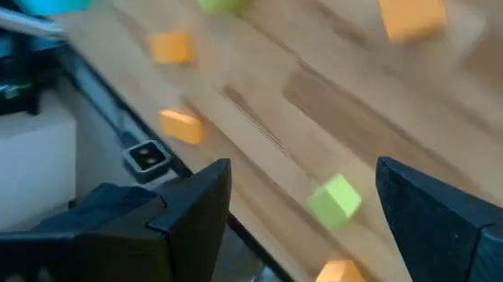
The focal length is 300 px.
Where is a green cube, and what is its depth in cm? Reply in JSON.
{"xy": [334, 198], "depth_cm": 24.7}
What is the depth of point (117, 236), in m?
0.044
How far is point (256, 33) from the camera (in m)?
0.276
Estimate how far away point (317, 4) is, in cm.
23.4
